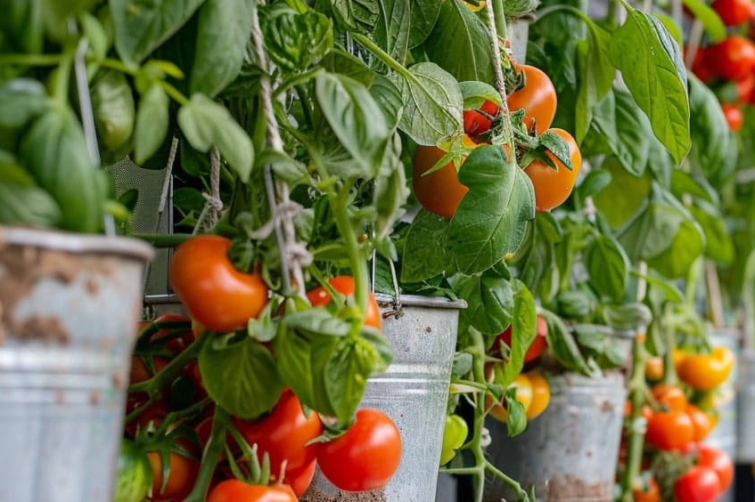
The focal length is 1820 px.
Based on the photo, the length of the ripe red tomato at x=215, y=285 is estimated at 0.2 feet.
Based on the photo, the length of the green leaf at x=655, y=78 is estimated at 0.4 feet.
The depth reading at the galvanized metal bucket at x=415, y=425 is 4.3 feet.
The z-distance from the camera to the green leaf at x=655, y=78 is 4.4 feet.
